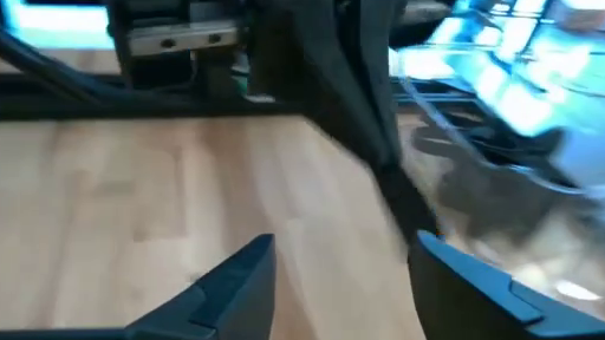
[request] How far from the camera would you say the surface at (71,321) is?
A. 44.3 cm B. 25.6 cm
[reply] B. 25.6 cm
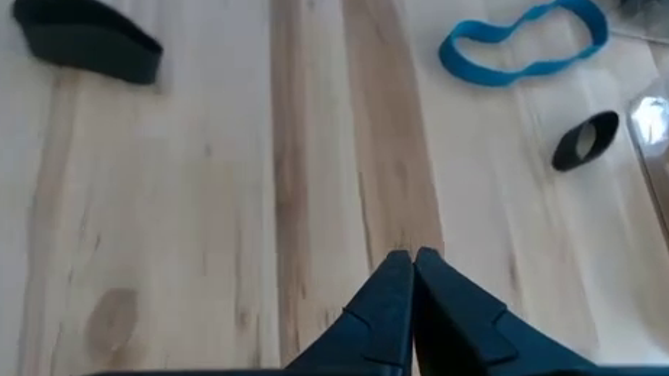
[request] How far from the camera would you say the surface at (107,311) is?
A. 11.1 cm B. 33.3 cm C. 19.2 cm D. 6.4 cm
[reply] C. 19.2 cm
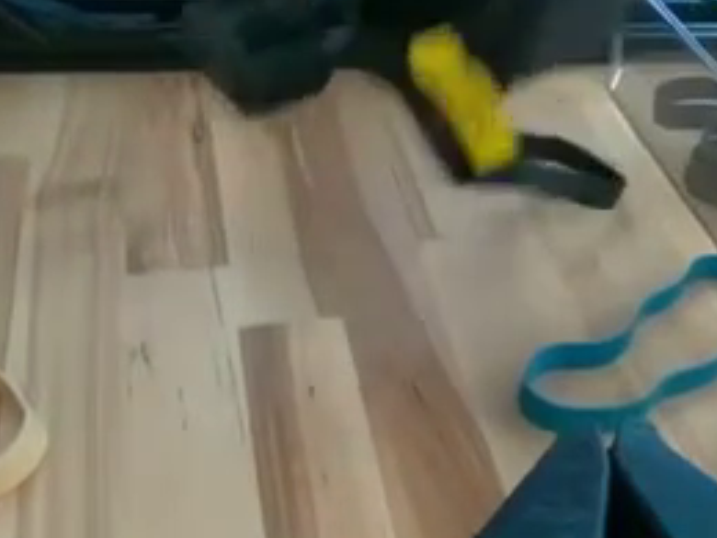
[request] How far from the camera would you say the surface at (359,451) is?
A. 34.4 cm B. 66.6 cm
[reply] A. 34.4 cm
